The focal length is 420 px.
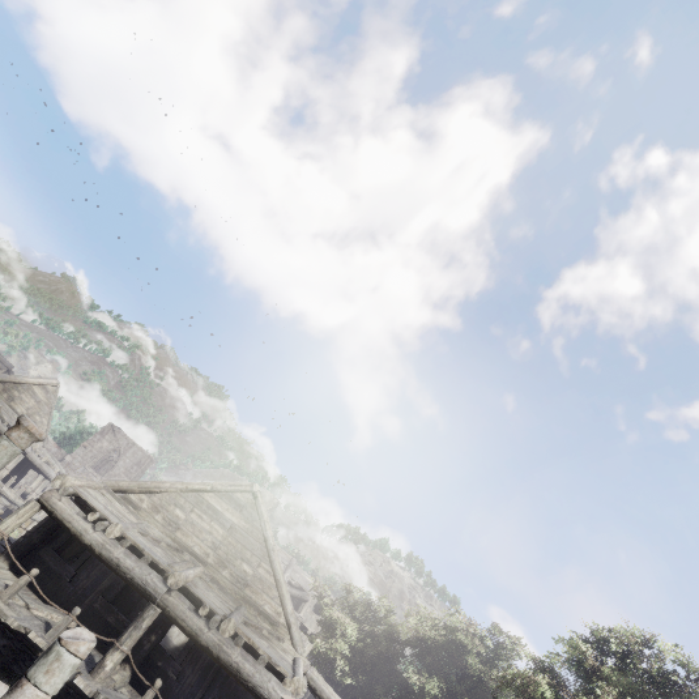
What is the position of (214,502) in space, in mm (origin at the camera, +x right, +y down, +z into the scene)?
(-4830, 5466, 14920)

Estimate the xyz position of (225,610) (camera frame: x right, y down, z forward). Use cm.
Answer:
(-354, 741, 1190)

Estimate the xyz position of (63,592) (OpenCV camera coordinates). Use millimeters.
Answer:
(-8436, 7157, 12271)

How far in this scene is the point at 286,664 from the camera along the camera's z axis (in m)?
11.8

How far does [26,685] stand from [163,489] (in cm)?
883

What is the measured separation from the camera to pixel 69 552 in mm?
14943

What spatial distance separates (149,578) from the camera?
36.6 ft

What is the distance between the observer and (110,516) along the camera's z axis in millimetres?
12156

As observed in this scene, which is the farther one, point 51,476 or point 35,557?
point 51,476

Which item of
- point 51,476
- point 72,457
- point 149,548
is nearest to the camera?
point 149,548

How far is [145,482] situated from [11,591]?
4.78 metres

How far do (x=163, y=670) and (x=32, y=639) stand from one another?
402cm

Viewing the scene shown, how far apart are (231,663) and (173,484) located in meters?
6.21

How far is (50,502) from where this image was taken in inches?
459

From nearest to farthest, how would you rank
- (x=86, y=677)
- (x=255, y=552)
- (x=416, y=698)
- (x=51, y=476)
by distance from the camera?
(x=86, y=677) → (x=255, y=552) → (x=416, y=698) → (x=51, y=476)

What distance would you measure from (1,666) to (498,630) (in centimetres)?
2017

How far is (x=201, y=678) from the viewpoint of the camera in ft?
39.6

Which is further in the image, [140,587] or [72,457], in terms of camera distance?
[72,457]

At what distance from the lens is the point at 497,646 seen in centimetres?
2249

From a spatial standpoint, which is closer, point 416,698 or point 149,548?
point 149,548

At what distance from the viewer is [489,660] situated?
21.5 m

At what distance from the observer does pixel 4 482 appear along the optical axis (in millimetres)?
27699

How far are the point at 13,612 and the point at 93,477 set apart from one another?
34588 mm
